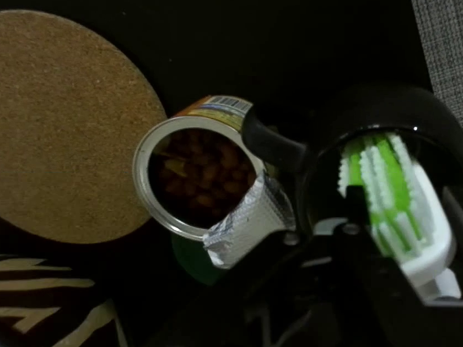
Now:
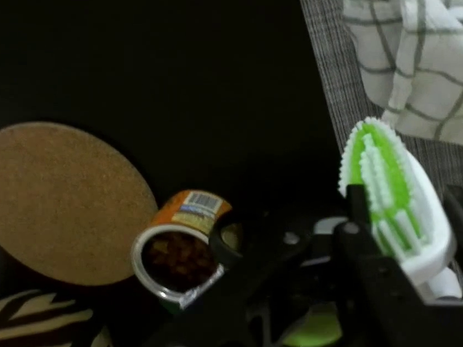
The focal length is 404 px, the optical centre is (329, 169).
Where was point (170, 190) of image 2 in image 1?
[183, 99]
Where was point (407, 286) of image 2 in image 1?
on the gripper
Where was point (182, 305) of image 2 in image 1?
[207, 243]
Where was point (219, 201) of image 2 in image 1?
[249, 105]
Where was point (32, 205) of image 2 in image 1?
[8, 132]
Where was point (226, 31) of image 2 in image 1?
out of view
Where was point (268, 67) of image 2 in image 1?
out of view
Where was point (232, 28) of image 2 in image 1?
out of view
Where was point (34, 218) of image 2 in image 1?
[12, 152]
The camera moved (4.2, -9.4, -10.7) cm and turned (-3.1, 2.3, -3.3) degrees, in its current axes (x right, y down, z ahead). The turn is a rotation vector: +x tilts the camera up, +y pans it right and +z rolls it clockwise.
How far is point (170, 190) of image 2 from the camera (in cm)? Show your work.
Same point in image 1: (183, 99)
Lens distortion: small
Corrected for the turn = (183, 99) rotated by (3.1, -2.3, 3.3) degrees = (168, 66)
Parallax in y = 66 - 190 = -124 px
Pixels from centre = 66 - 169 = -103 px
Depth = (focal length * move down - pixels from centre * move ahead) / parallax = (404 * (-9.4) - (-103) * (-10.7)) / (-124) = (-3797.6 - 1102.1) / (-124) = -4899.7 / (-124) = 39.5 cm
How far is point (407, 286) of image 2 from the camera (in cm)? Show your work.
Same point in image 1: it moves with the camera, so can't triangulate
Depth ~ 9.3 cm
